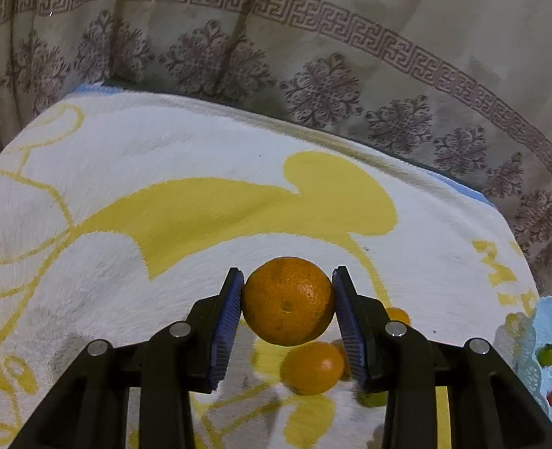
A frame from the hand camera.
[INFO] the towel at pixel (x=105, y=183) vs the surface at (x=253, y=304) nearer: surface at (x=253, y=304)
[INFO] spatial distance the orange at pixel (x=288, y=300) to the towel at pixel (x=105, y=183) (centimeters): 22
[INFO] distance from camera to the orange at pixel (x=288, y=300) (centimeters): 11
